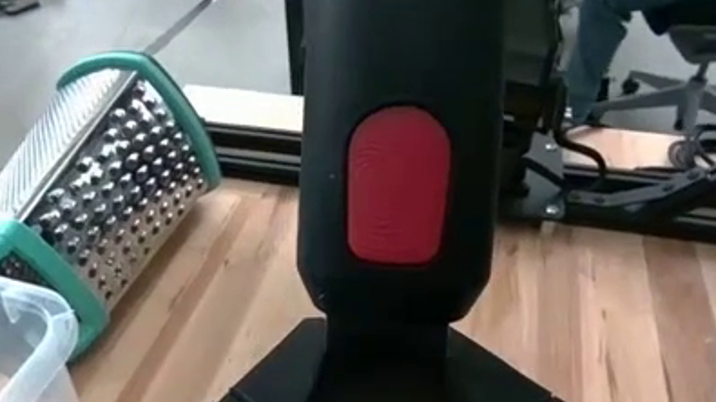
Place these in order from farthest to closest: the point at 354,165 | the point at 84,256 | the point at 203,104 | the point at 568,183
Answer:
the point at 203,104 → the point at 568,183 → the point at 84,256 → the point at 354,165

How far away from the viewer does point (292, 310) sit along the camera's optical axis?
481 mm

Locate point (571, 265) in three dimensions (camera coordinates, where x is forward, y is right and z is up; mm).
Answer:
(525, 187, -58)

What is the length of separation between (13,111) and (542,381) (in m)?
2.674

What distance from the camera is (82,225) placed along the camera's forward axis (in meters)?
0.407

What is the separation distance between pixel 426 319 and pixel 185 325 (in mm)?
420

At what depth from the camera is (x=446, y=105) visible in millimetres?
81

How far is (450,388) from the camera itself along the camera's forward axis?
0.083m

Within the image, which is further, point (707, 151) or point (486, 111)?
point (707, 151)

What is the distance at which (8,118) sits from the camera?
2.426 m

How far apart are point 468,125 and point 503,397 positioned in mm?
36

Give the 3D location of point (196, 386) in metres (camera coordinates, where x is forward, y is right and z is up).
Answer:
(0.420, -0.121, -0.138)

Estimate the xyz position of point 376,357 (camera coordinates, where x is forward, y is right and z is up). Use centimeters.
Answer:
(8.6, 0.3, -2.3)

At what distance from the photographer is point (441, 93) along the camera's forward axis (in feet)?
0.265

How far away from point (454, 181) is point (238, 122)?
64.7 centimetres

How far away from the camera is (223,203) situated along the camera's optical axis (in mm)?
597

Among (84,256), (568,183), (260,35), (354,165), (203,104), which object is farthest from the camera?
(260,35)

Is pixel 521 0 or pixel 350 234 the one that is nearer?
pixel 350 234

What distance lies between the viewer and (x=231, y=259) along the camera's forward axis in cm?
53.1

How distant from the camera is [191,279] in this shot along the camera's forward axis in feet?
1.670

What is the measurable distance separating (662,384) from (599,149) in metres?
0.305

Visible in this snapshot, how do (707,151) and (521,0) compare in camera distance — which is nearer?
(521,0)

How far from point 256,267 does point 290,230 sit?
5.9 centimetres
